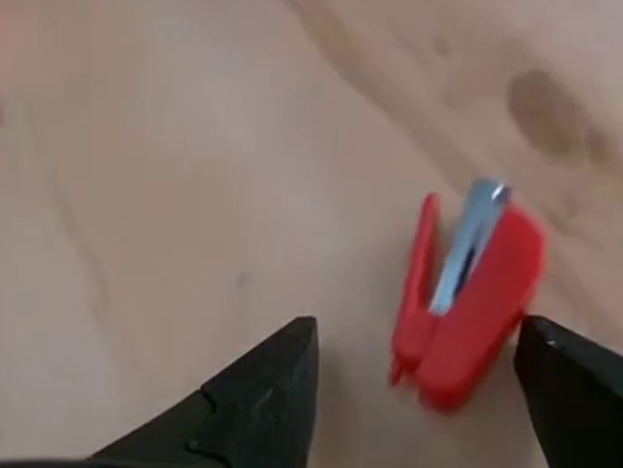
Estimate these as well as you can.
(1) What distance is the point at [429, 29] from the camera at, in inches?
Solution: It's roughly 6 in from the lens.
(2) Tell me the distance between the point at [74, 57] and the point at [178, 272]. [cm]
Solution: roughly 8 cm
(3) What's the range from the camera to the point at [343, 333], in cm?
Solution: Somewhere near 12 cm.
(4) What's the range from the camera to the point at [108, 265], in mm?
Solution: Roughly 133 mm.
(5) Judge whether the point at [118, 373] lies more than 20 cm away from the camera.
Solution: no
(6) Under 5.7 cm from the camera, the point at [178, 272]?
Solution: no
